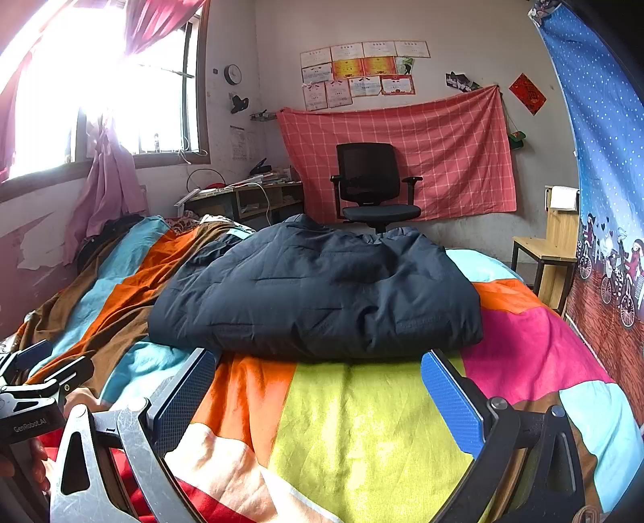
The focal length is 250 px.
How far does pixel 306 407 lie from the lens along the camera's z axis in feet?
0.82

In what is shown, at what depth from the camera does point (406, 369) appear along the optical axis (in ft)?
0.87

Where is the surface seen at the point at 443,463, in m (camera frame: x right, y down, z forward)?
(0.116, 0.168, 0.158)

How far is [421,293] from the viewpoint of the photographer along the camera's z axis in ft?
0.90

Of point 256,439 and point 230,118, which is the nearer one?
point 256,439

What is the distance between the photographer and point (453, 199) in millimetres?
1693

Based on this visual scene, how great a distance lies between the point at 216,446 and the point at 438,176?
2.05 m

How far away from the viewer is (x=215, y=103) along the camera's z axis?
1.30m

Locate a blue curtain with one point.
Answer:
[604,161]

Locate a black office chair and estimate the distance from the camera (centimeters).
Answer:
(374,185), 168.6 centimeters

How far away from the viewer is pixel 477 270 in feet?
1.70

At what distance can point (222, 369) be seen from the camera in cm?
34.6

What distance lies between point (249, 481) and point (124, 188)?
110.0cm

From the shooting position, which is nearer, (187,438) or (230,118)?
(187,438)

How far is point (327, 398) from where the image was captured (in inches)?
10.09

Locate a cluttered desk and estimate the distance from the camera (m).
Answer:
(250, 197), 1.199 m

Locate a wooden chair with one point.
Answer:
(552, 246)

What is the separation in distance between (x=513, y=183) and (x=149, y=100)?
2.62m

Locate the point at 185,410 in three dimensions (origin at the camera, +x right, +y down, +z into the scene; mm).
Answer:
(-51, 51, 77)

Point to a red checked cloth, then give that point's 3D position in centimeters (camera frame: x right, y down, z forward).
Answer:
(443, 153), at (99.0, -98.4, 157.3)

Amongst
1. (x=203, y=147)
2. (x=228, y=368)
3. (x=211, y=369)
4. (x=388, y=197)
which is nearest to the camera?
(x=211, y=369)

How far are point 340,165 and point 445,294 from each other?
5.354 feet
